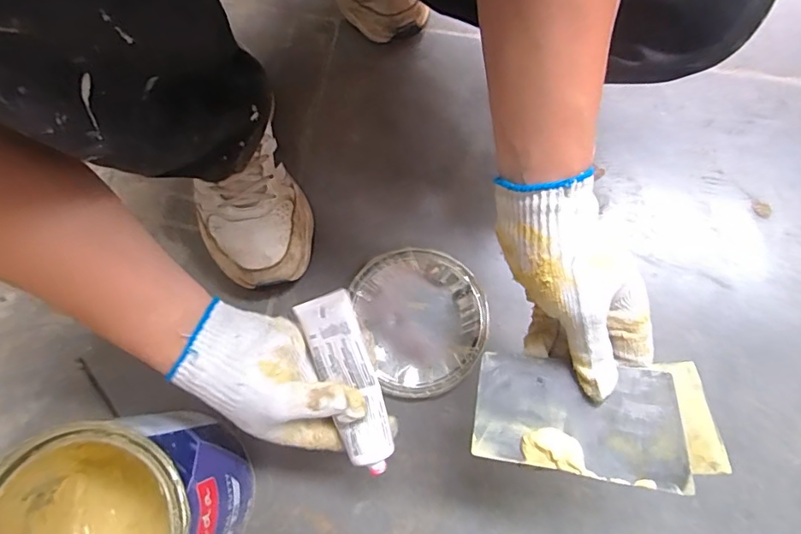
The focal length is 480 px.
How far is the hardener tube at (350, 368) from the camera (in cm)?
37.9
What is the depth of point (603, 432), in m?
0.324
